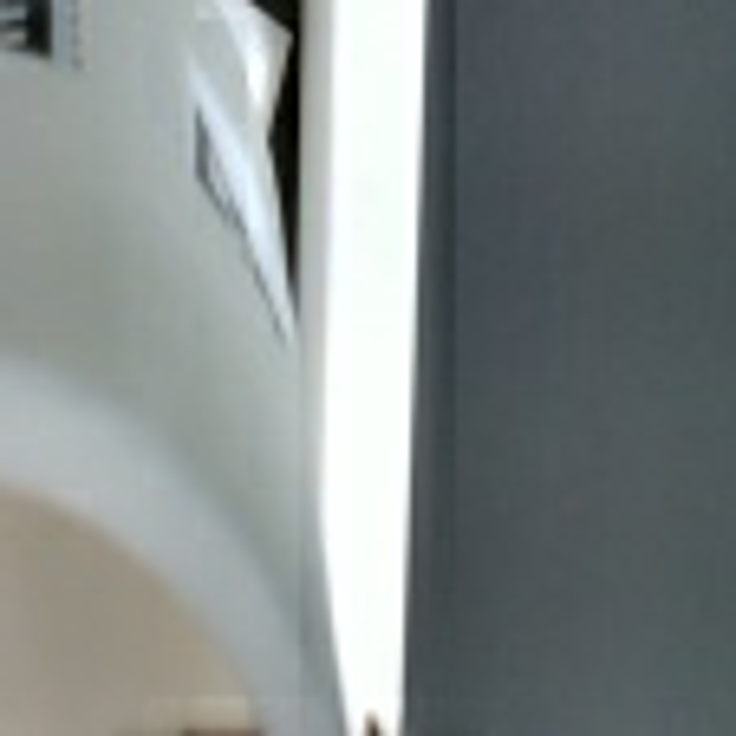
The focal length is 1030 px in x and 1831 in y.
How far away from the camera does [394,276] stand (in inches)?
8.69

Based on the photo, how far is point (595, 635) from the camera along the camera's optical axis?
0.28 meters

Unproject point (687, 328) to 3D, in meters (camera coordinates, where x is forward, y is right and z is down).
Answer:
(0.278, 0.082, -0.006)

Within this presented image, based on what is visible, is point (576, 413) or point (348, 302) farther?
point (576, 413)

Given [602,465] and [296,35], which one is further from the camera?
[602,465]

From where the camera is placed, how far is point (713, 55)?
0.883ft

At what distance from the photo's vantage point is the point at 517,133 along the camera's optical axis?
0.26m

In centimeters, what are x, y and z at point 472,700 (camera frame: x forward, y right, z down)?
(27.6, 2.7, 4.9)

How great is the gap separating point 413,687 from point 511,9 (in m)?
0.10

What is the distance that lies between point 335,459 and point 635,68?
0.10 m

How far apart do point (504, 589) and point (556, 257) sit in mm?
50

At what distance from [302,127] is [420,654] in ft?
0.28

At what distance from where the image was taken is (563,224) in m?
0.26

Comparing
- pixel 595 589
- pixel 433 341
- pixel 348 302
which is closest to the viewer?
pixel 348 302

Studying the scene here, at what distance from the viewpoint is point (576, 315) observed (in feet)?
0.88

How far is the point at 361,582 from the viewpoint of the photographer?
9.00 inches

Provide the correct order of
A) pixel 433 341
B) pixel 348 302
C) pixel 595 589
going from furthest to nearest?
pixel 595 589 > pixel 433 341 > pixel 348 302

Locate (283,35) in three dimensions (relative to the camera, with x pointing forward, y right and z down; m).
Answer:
(0.227, -0.019, -0.042)

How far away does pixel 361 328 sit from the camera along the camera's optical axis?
221mm

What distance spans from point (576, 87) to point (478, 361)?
0.04 metres

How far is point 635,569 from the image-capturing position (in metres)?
0.28

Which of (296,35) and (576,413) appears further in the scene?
(576,413)

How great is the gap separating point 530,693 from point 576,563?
23mm
